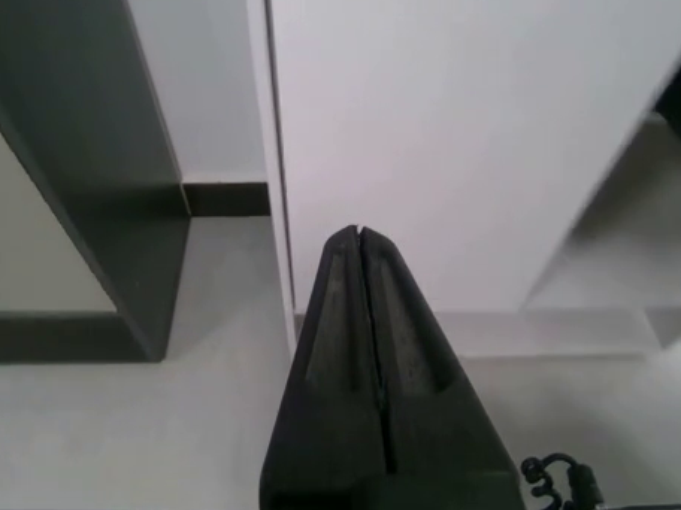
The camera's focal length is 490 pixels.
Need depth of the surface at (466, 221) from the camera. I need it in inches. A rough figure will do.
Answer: 15 inches from the camera.
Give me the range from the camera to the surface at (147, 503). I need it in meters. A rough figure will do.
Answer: The depth is 0.50 meters.
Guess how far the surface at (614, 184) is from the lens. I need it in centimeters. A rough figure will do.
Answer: Roughly 59 centimeters from the viewpoint.
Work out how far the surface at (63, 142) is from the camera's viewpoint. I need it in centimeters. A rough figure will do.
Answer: About 36 centimeters.
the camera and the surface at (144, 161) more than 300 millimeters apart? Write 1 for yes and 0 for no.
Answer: 1
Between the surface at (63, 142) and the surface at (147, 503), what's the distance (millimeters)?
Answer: Roughly 373 millimeters.
